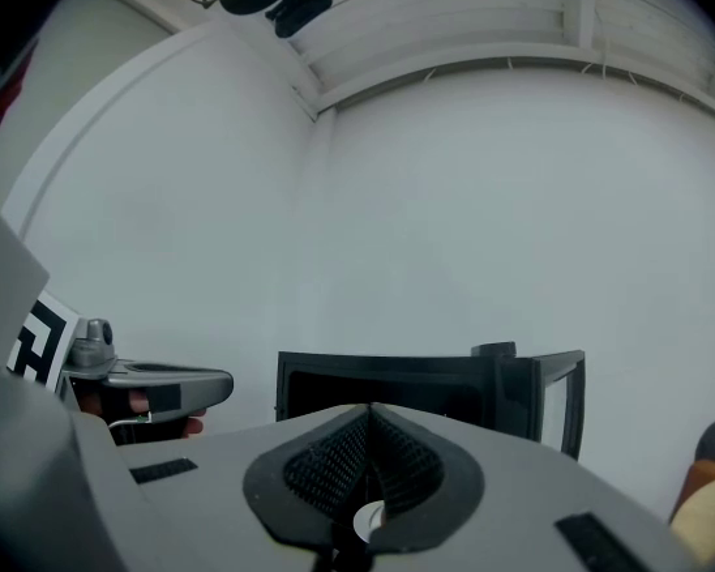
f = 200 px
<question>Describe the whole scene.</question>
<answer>A grey gripper with black textured pads fills the bottom of the view, and behind it is a dark box-like appliance with an open door. On the left, a hand holds another grey device near a black-and-white patterned marker. Plain white walls rise behind everything to white beams overhead.</answer>
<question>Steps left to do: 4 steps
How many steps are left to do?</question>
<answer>4 steps</answer>
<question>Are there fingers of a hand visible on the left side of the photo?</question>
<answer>Yes, some fingers can be seen there.</answer>
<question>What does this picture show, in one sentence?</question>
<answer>A fisheye view from a gripper faces a dark box-like appliance with its door open, set against plain white walls.</answer>
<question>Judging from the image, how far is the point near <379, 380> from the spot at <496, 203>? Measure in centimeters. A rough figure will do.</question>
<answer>approx. 74 centimetres</answer>
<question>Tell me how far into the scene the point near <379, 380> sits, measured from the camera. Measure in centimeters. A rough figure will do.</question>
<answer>approx. 27 centimetres</answer>
